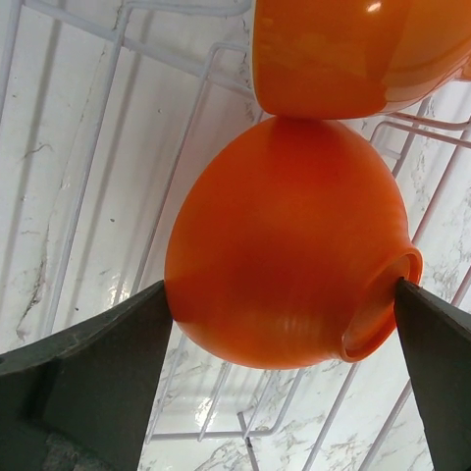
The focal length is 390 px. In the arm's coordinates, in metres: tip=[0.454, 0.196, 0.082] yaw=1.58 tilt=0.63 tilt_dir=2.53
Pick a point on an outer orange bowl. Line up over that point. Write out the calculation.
Outer orange bowl: pixel (334, 59)
Spot straight below the gripper: (282, 290)
Offset right in the image ≈ -0.002 m
Offset up in the image ≈ 0.079 m
Image right, in the arm's axes = (cos(yaw), sin(yaw)) = (cos(1.58), sin(1.58)) = (-0.009, 1.000)
Image up, in the arm's axes = (-sin(yaw), cos(yaw)) = (-1.000, -0.009)
Move = offset right × image right + offset up × image up = -0.002 × (-0.009, 1.000) + 0.079 × (-1.000, -0.009) = (-0.079, -0.003) m
Target = tip + move = (0.454, 0.196) + (-0.079, -0.003) = (0.375, 0.193) m
Distance to move = √((-0.079)² + (-0.003)²) = 0.079 m
Lined up already (within 0.02 m)? 0.079 ≥ 0.02, so no
